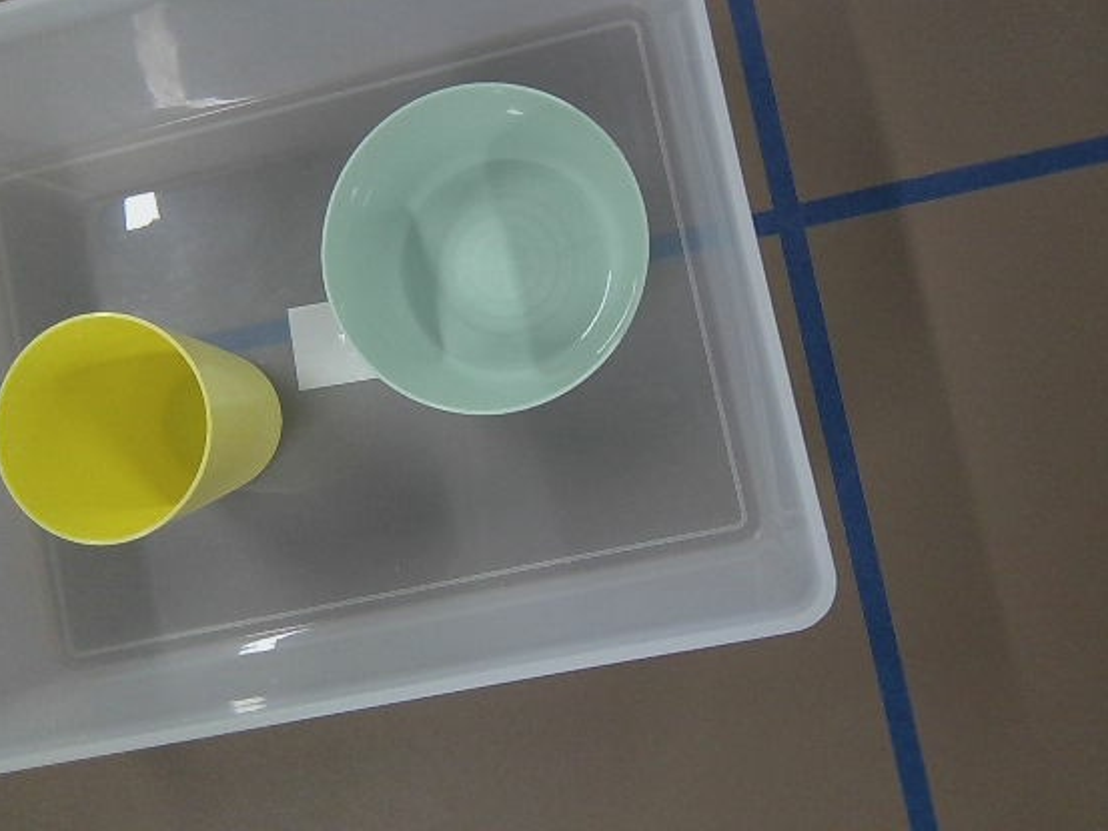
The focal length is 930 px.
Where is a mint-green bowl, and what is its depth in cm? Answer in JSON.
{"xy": [483, 239], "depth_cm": 38.0}
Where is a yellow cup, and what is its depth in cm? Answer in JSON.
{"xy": [127, 421], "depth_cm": 36.2}
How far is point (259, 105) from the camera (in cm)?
39.6
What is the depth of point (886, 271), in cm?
36.5
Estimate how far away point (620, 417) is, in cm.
37.3
